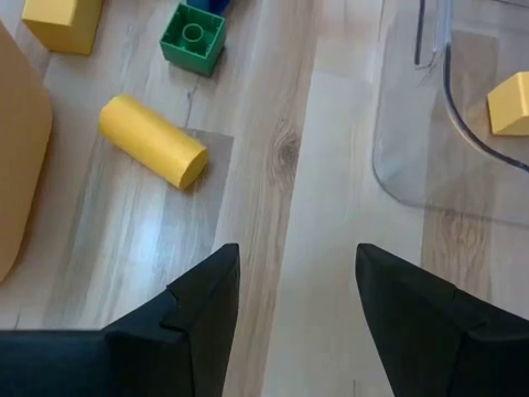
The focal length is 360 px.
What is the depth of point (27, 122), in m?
0.189
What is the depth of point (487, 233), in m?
0.237
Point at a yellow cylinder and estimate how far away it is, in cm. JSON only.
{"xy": [152, 140], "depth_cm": 20.6}
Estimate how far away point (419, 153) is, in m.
0.245
